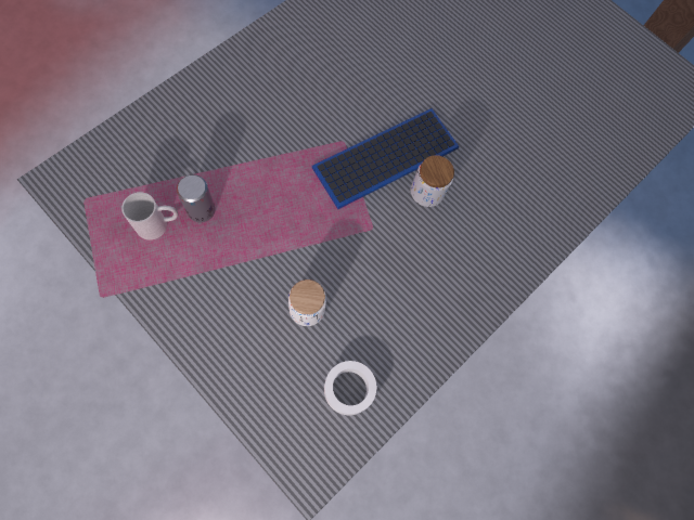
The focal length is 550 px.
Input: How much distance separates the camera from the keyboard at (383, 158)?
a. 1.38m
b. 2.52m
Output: a
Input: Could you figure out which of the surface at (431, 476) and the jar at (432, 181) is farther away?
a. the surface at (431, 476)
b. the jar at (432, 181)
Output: a
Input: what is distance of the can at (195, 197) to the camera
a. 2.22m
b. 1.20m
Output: b
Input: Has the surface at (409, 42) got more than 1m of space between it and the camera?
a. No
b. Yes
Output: b
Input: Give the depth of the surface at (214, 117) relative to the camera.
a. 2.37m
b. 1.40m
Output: b
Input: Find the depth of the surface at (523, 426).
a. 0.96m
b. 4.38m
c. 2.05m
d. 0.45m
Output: c
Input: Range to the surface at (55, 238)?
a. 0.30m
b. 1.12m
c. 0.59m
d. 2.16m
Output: d
